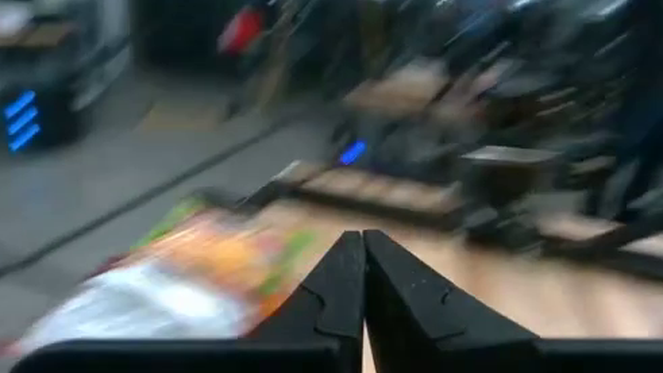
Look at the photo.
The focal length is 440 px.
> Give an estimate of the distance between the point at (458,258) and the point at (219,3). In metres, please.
~4.7 m
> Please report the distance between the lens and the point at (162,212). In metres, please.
~2.6 m
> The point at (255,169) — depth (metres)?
~3.3 m
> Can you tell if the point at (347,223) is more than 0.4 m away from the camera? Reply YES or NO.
YES
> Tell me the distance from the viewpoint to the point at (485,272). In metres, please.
~0.6 m
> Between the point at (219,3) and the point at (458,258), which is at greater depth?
The point at (219,3)
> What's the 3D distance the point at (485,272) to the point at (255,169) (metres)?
~2.9 m
